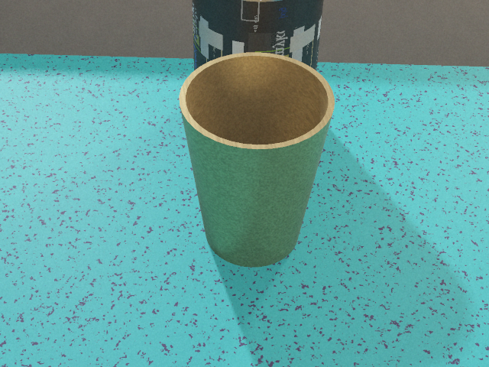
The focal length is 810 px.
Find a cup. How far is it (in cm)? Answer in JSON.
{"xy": [254, 177], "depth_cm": 36.8}
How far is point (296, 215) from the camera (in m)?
0.406
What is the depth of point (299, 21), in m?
0.433
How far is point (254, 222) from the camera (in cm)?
39.5
